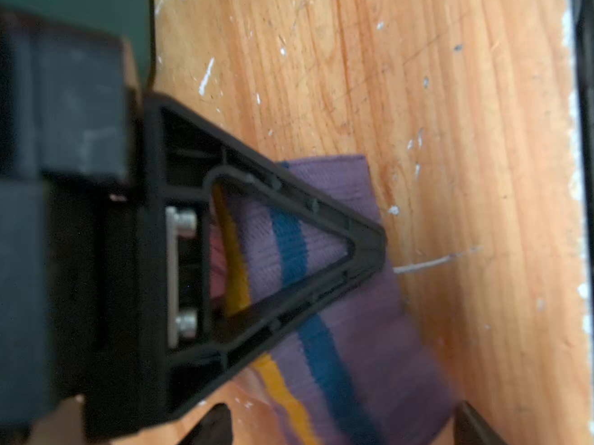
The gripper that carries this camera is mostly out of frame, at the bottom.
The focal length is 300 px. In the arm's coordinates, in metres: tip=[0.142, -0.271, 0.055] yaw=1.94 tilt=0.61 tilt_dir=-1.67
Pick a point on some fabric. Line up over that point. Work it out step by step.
Fabric: pixel (360, 395)
Where the gripper would land: (336, 420)
Offset right in the picture ~ 0.006 m
Offset up in the picture ~ 0.007 m
Picture right, in the arm's axes = (cos(yaw), sin(yaw)) = (cos(1.94), sin(1.94)) = (-0.361, 0.933)
Picture up, in the arm's axes = (-sin(yaw), cos(yaw)) = (-0.933, -0.361)
Move = offset right * picture right + offset up * picture up = 0.006 * (-0.361, 0.933) + 0.007 * (-0.933, -0.361) = (-0.009, 0.003) m
Goal = tip + move = (0.142, -0.271) + (-0.009, 0.003) = (0.133, -0.268) m
Length of the move = sqrt((-0.009)**2 + 0.003**2) = 0.009 m
Lined up before moving (within 0.02 m)? 0.009 < 0.02, so yes
